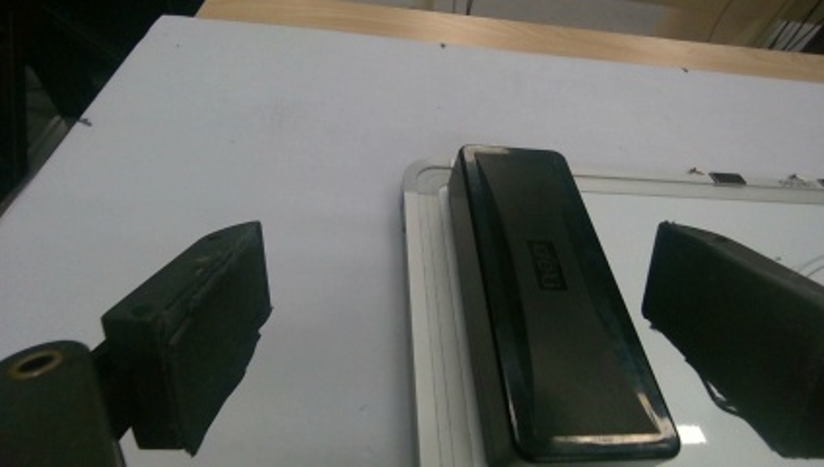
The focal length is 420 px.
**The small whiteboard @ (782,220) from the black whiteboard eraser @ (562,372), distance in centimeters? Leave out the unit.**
18.5

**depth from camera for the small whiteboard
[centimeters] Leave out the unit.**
21.9

